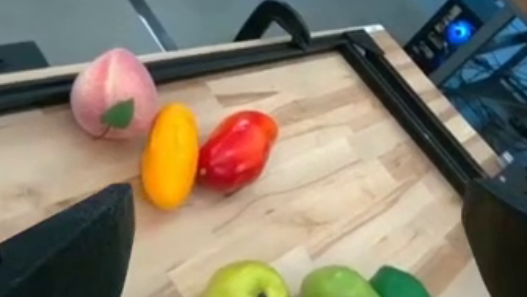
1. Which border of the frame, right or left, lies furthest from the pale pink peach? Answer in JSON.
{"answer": "right"}
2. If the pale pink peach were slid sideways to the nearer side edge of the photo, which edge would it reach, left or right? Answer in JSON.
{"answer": "left"}
